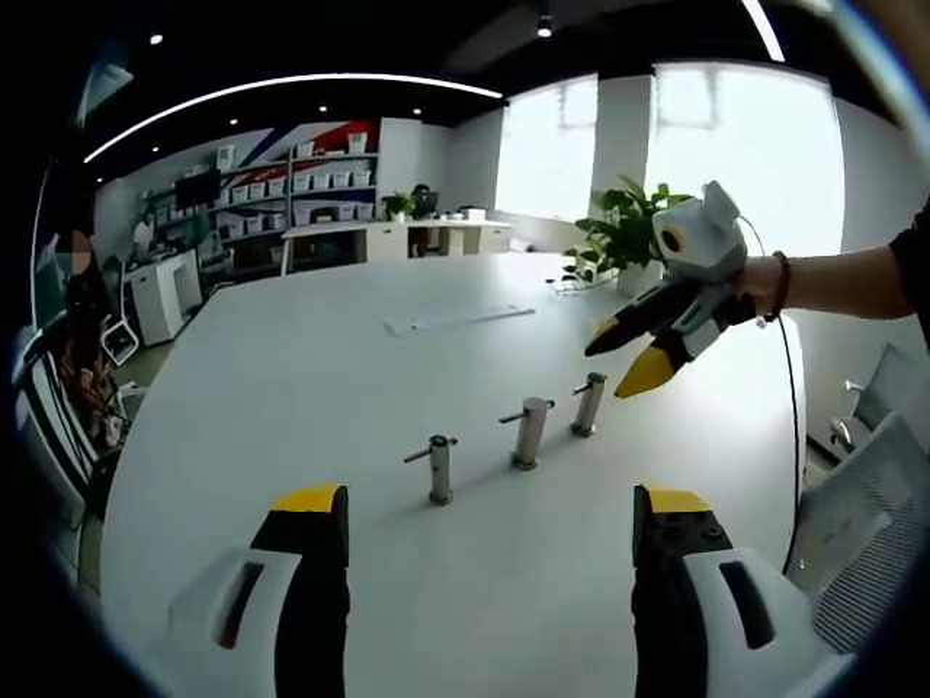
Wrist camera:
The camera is 21 centimeters above the table.
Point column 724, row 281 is 19 centimeters above the table.
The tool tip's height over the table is 10 centimeters.
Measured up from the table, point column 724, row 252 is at 21 centimeters.
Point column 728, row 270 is 20 centimeters above the table.
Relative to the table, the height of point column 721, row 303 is 17 centimeters.
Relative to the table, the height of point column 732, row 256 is 21 centimeters.
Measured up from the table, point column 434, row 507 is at 0 centimeters.
